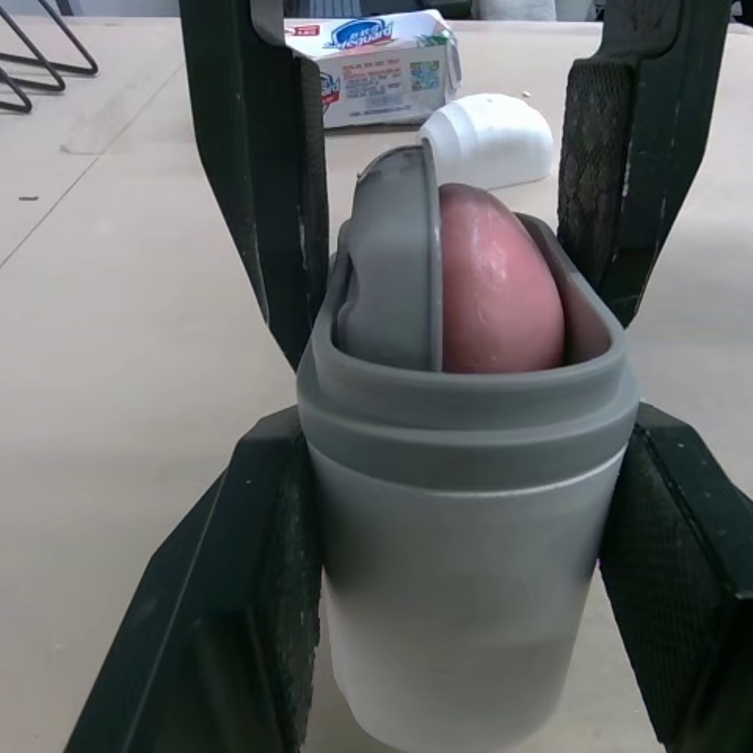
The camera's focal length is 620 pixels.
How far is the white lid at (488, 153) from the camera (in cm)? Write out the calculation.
Actual size ≈ 4.4 cm
Edges: (478, 95), (495, 189)
Size in the image = √((495 - 478)² + (189 - 95)²) = 96 px
Depth = focal length × actual size / size in the image = 620 × 4.4 / 96 = 28.4 cm
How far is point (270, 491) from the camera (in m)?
0.070
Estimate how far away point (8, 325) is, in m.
0.222
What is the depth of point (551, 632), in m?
0.083
